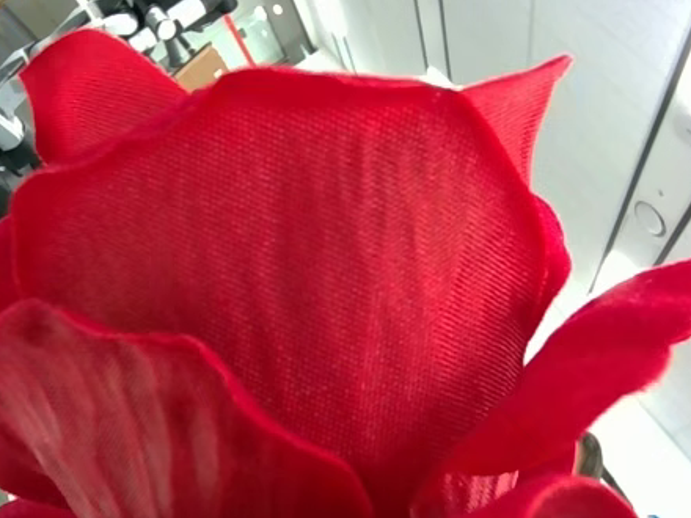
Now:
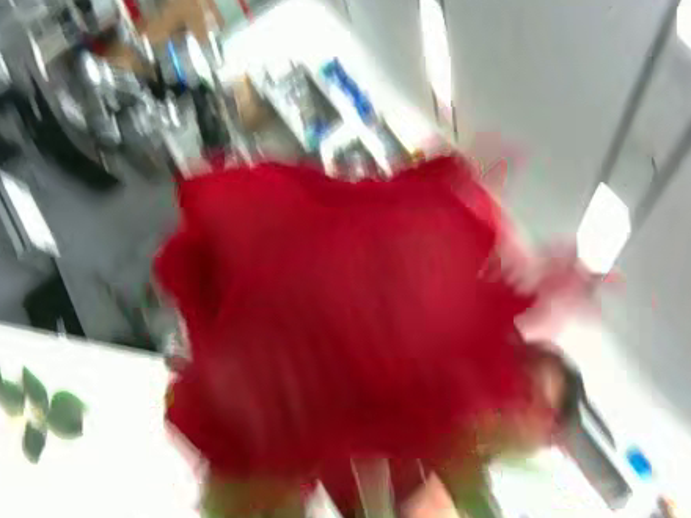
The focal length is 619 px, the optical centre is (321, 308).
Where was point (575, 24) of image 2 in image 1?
[579, 90]
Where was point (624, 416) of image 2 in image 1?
[639, 484]
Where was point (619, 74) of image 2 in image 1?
[624, 138]
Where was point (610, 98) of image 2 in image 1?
[615, 161]
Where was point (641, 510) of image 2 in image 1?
out of view
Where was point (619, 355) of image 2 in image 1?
[632, 419]
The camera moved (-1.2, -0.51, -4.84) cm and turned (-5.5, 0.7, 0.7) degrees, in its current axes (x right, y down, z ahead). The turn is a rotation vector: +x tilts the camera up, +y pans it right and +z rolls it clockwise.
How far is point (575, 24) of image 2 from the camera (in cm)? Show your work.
Match in image 1: (579, 90)
Lens distortion: small
Without the rotation = (579, 90) rotated by (5.5, -0.7, -0.7) degrees = (577, 19)
Parallax in y = 19 - 24 = -5 px, too small to triangulate
Depth by eye ≈ 341.7 cm
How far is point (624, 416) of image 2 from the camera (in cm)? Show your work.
Match in image 1: (639, 484)
Lens distortion: small
Without the rotation = (639, 484) rotated by (5.5, -0.7, -0.7) degrees = (624, 417)
Parallax in y = 417 - 416 = 1 px, too small to triangulate
Depth by eye ≈ 535.8 cm
